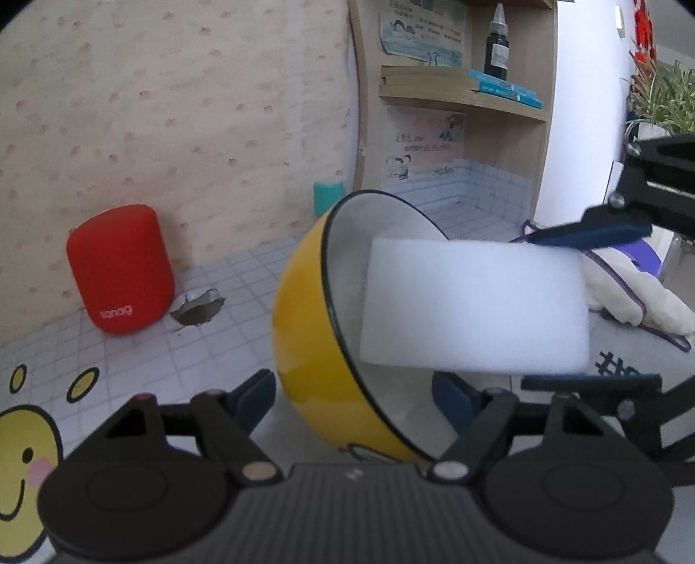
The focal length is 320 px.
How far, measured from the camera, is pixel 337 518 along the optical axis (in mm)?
46

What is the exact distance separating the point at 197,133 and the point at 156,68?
0.228ft

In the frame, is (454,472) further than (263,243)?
No

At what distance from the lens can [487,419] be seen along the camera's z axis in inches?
3.16

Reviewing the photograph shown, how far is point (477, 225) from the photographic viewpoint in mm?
371

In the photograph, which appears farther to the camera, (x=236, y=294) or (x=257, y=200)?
(x=257, y=200)

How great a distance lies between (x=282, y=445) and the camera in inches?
5.54

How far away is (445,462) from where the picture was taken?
6.2cm

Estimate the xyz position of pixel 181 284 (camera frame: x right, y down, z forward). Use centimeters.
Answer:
(-15.1, -1.3, 24.9)

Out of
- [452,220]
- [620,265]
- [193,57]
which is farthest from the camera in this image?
[452,220]

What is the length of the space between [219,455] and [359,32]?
0.329m

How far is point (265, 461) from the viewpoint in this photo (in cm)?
6.3

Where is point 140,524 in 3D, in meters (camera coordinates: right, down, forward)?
(-0.039, 0.039, 0.038)

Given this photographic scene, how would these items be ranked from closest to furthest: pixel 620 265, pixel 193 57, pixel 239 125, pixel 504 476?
pixel 504 476 → pixel 193 57 → pixel 239 125 → pixel 620 265

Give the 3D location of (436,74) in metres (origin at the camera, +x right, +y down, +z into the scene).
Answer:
(0.063, -0.187, 0.222)

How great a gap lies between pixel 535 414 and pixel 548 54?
15.00 inches

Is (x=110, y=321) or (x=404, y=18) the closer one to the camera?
(x=110, y=321)

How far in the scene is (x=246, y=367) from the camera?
0.182 meters

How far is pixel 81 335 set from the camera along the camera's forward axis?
0.184 meters

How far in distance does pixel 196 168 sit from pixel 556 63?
1.270 feet

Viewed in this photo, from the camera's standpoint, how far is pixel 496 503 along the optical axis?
4.7 cm

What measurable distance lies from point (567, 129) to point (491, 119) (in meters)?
0.321

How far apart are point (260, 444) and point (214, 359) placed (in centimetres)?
6.7
